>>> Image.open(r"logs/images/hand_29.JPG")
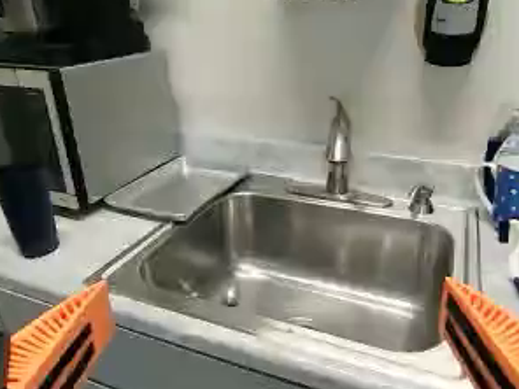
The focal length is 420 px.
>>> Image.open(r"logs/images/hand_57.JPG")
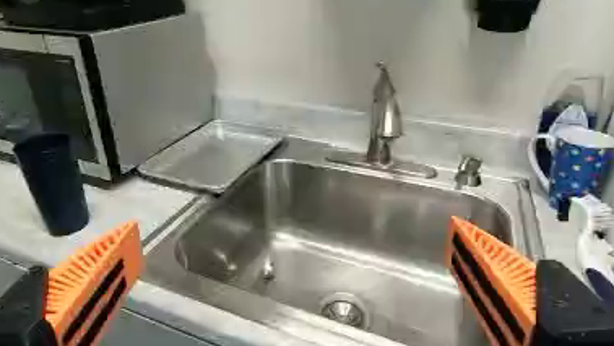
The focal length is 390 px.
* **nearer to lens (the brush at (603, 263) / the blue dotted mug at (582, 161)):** The brush
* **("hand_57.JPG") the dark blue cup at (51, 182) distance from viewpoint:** 61 cm
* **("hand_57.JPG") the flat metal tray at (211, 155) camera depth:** 90 cm
